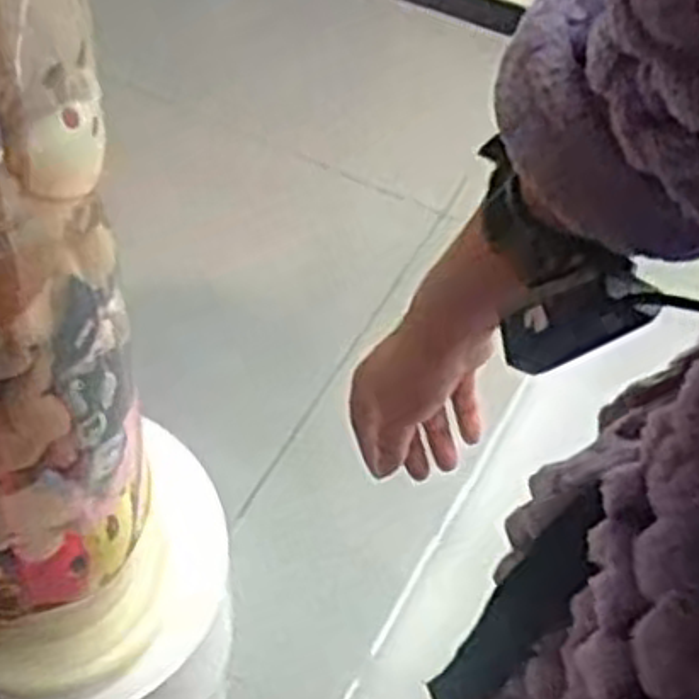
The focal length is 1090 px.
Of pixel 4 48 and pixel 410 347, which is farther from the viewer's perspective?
pixel 410 347

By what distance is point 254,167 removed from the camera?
1.892 meters

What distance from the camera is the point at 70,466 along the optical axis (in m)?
0.812

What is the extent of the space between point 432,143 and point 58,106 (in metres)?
1.555

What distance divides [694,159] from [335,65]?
187.8 centimetres

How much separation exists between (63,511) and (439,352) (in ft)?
1.239

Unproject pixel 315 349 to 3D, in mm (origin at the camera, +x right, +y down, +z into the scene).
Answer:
(-60, 0, 1817)

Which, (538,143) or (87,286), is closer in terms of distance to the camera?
(538,143)

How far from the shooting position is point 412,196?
6.465ft

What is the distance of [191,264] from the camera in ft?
5.686

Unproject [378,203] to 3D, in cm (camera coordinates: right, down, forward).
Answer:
(4.4, -25.6, 196.0)

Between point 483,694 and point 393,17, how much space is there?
6.052 ft

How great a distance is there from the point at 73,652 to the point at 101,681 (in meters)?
0.047

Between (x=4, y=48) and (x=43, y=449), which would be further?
(x=43, y=449)

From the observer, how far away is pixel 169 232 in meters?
1.757

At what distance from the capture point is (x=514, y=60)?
18.20 inches

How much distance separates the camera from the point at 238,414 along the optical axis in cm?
175.3

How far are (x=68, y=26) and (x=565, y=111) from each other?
26.3 cm

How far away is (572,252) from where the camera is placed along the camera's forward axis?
20.04 inches

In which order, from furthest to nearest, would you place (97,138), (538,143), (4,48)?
(97,138)
(4,48)
(538,143)

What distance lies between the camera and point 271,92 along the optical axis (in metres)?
2.004

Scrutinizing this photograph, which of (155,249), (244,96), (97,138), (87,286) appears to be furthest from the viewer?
(244,96)

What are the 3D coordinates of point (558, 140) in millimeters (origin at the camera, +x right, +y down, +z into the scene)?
(78, -81, 446)
